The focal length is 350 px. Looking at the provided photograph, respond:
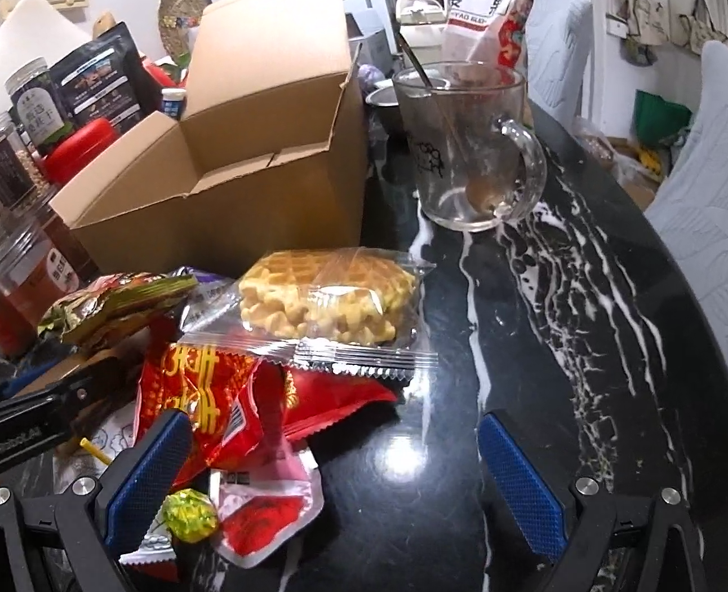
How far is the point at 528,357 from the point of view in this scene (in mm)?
169

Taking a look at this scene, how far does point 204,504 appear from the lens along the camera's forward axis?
12.6 cm

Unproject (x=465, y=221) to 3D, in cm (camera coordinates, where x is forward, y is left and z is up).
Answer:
(23.4, -7.2, 5.3)

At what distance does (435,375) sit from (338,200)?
0.372 feet

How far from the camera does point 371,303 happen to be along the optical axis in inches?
5.79

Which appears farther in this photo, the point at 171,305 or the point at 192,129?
the point at 192,129

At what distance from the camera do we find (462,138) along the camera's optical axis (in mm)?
183

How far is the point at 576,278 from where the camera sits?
7.78 inches

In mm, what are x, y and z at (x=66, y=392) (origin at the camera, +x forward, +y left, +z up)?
(113, 137, -44)

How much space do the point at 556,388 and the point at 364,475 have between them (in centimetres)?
10.5

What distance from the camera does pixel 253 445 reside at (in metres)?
0.118

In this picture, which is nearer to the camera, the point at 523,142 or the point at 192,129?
the point at 523,142

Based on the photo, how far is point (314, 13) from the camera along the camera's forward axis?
0.338 metres

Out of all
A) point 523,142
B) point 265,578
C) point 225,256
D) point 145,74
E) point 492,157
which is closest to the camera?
point 265,578

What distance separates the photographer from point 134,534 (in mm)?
55

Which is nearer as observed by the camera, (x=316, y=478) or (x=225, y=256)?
(x=316, y=478)

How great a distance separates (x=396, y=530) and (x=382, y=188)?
26.6cm

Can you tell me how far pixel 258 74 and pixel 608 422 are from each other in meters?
0.467

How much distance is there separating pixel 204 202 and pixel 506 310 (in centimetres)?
19.1

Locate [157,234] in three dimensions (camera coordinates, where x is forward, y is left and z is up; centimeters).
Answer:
(20.9, 14.3, 4.5)

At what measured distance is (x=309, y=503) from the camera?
0.387 feet

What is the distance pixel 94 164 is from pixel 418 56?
518mm

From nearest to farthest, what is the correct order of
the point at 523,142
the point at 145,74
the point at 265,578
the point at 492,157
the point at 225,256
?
the point at 265,578 < the point at 523,142 < the point at 492,157 < the point at 225,256 < the point at 145,74
